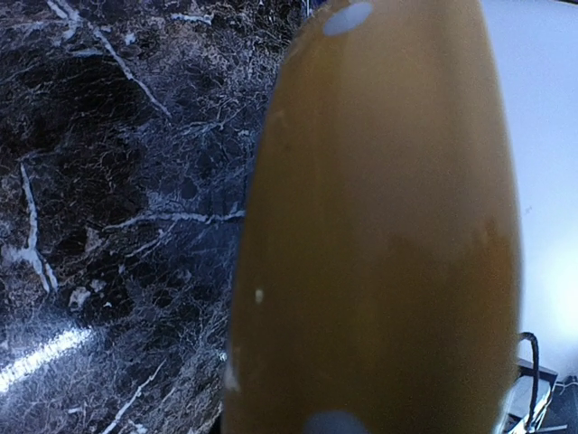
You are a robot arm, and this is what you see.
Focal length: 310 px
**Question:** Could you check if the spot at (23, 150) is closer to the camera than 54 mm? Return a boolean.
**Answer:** False

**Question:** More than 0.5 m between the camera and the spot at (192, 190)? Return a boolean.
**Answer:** False

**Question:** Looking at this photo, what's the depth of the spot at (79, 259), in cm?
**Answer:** About 15.4 cm

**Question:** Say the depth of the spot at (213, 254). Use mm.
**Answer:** About 261 mm

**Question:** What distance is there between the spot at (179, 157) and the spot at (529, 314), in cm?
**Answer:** About 87.6 cm

